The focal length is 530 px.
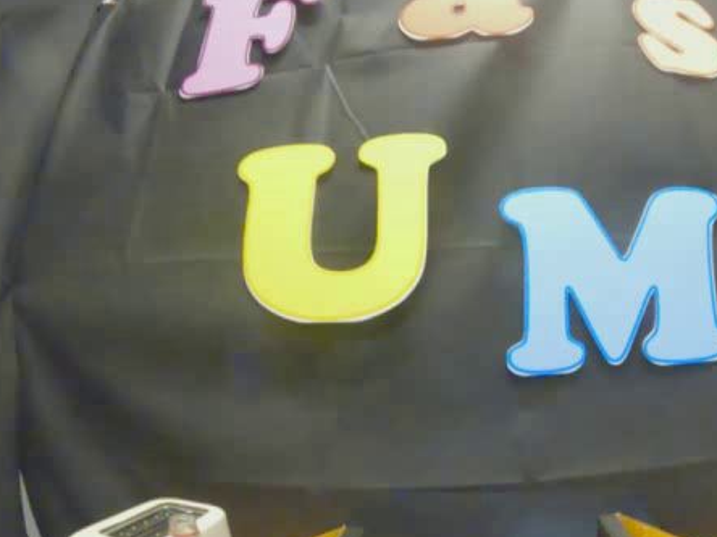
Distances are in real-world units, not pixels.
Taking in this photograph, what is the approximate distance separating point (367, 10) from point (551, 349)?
88.0 centimetres

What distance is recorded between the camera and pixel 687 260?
27.75 inches

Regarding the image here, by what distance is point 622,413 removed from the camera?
0.68 metres

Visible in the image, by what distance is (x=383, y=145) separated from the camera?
0.87 metres

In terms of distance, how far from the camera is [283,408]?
0.81 m

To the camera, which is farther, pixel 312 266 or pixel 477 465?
pixel 312 266

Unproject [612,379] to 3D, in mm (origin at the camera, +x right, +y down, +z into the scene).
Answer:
(381, 192, 697)

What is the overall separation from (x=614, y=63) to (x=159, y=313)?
987 millimetres

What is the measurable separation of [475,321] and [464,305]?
0.03m

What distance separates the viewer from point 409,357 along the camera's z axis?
788 mm

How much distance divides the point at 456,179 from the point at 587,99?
1.001ft

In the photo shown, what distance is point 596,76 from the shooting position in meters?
0.83

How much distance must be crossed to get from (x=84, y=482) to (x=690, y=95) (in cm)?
144.9

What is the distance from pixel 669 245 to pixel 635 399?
28.8cm

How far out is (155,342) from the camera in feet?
2.81

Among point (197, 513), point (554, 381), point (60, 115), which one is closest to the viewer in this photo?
point (197, 513)

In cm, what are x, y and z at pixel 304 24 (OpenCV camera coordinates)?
(-14.6, -61.0, 103.3)

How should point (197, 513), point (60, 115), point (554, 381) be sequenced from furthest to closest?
point (60, 115) > point (554, 381) > point (197, 513)

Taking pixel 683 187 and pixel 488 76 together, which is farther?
pixel 488 76

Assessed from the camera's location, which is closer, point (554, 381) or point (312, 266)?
point (554, 381)

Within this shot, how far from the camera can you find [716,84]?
76.9 centimetres

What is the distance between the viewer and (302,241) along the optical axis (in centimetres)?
84.9

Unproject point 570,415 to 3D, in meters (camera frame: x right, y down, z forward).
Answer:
(0.316, 0.254, 0.705)
